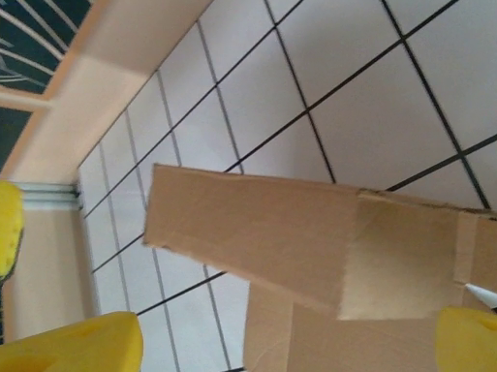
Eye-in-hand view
gripper to the paper box seen at (x=352, y=253): go left or go right?
[a] right [b] left
Answer: [a]
Question for the scene: gripper goes 2.4 centimetres ahead in its facing direction — is the paper box seen at (x=352, y=253) still beyond it?
[a] No [b] Yes
Answer: [b]
